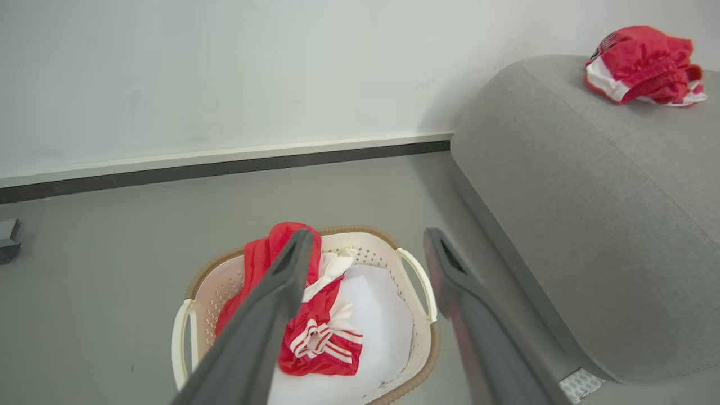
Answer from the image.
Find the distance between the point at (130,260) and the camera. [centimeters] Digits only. 49.6
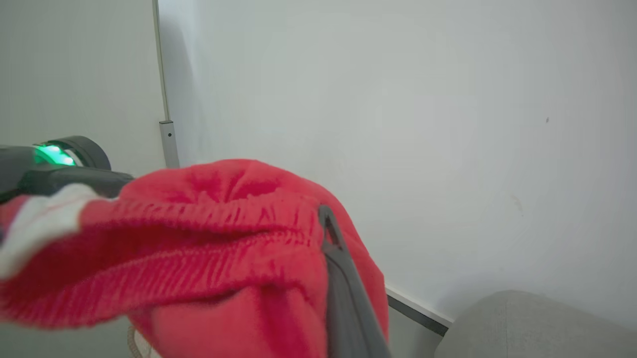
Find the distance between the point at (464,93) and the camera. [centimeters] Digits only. 36.8
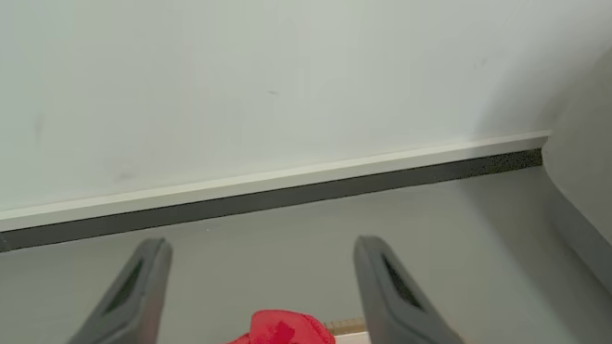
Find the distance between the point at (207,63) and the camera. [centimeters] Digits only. 52.7
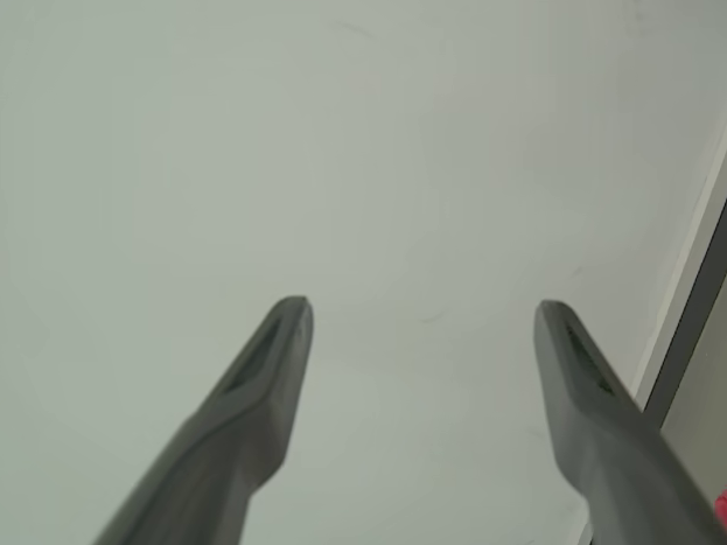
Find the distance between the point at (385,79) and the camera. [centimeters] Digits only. 55.4
